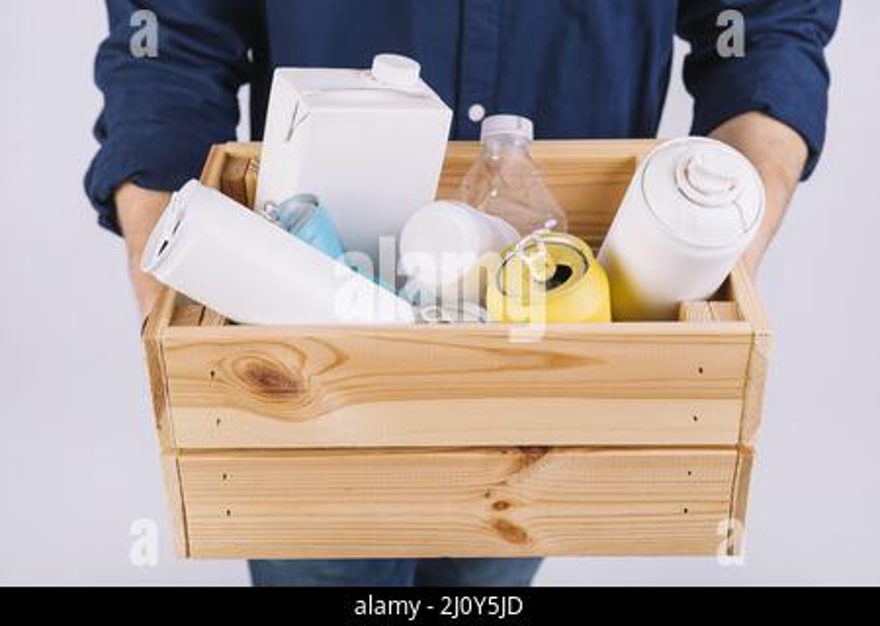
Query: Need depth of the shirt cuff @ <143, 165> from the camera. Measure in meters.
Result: Close to 1.342 m.
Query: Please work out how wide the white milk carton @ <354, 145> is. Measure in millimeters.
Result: I'd put it at 101 mm.
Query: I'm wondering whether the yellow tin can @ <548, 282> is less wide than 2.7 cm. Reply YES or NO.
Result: NO.
